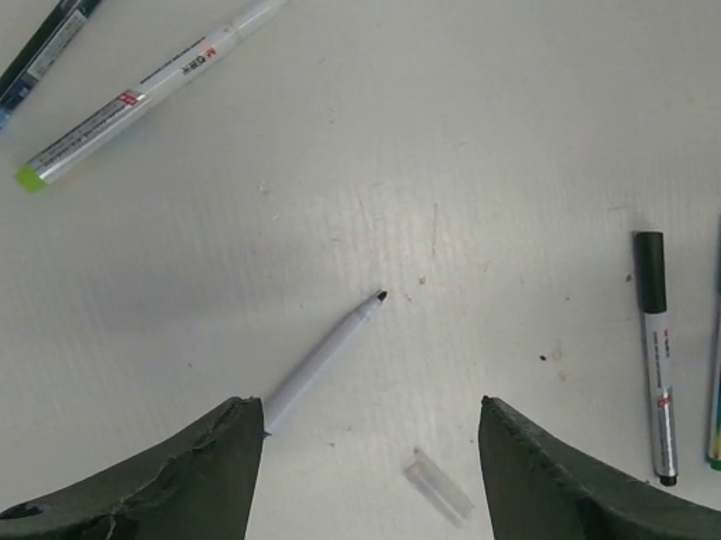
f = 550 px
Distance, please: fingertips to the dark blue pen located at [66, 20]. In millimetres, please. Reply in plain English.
The fingertips are 184 mm from the dark blue pen located at [66, 20].
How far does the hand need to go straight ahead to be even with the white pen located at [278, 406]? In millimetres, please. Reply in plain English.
55 mm forward.
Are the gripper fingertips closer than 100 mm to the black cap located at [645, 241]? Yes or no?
No.
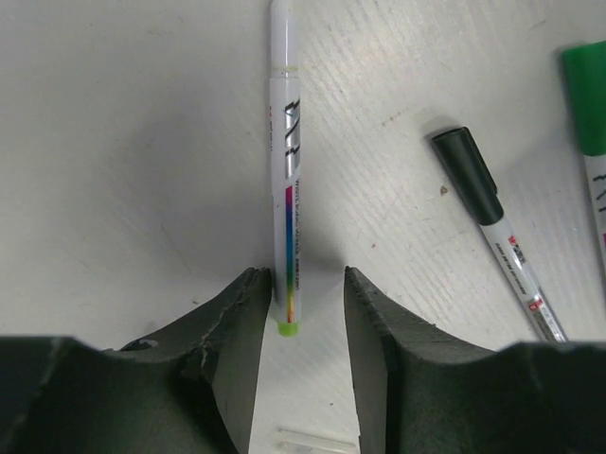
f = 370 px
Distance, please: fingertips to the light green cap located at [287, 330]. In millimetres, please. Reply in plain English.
The fingertips are 27 mm from the light green cap located at [287, 330].
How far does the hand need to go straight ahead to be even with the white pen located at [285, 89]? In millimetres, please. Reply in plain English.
34 mm forward.
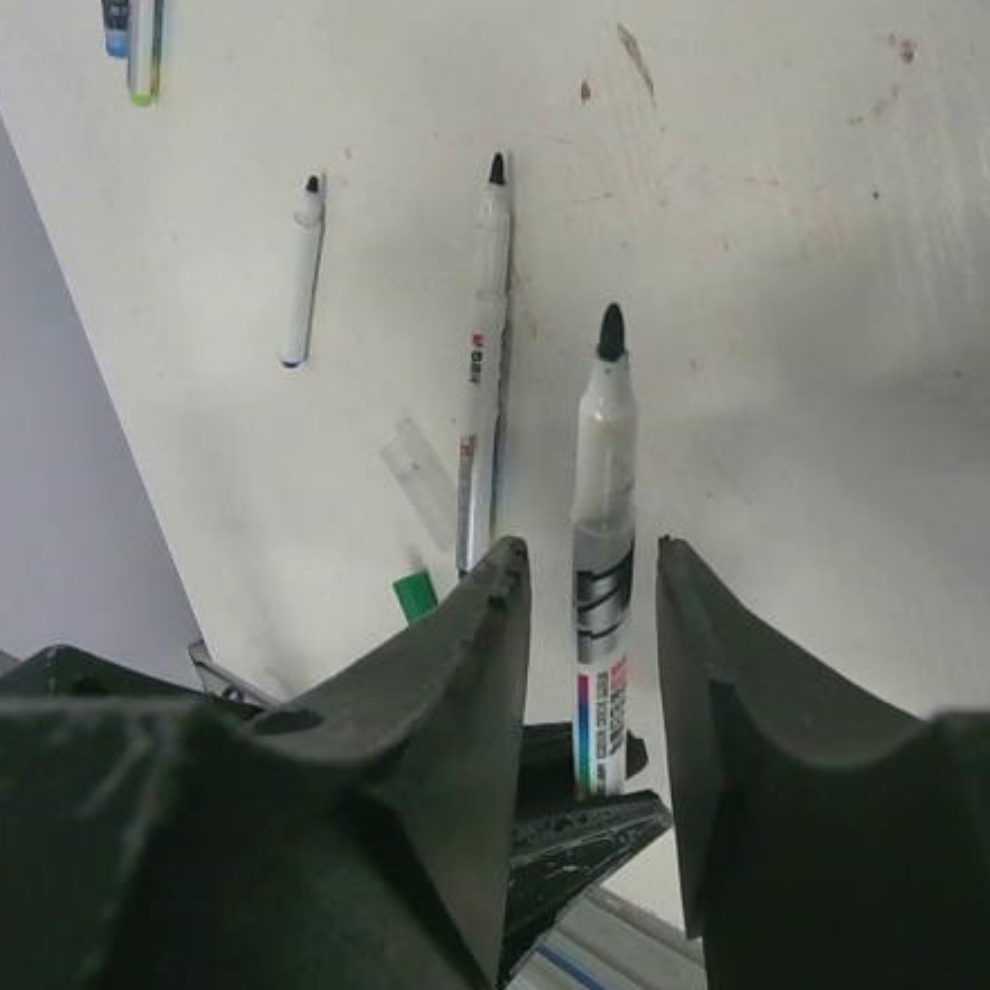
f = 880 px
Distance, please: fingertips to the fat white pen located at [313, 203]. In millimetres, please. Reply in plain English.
The fingertips are 186 mm from the fat white pen located at [313, 203].
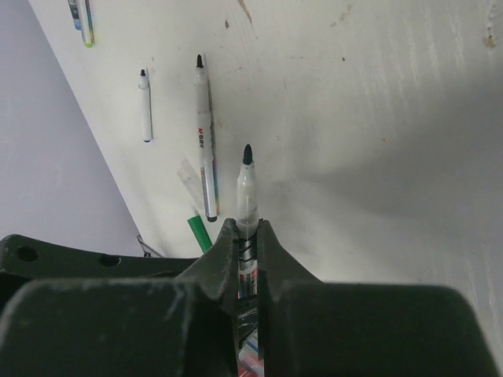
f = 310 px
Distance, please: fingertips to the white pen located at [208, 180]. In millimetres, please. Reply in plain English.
The fingertips are 88 mm from the white pen located at [208, 180].
